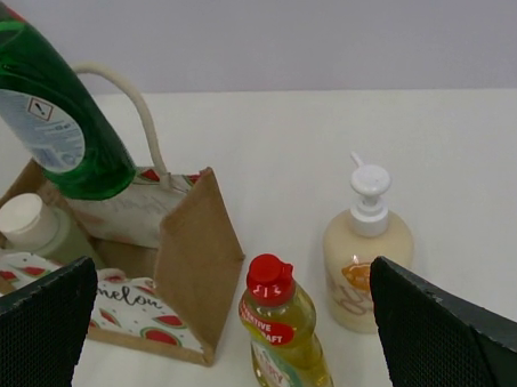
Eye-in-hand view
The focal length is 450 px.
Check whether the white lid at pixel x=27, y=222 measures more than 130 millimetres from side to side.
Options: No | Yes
No
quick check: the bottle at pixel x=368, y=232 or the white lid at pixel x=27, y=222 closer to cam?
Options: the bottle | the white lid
the bottle
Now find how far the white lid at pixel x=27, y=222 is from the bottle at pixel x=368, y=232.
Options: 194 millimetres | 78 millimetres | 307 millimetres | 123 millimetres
307 millimetres
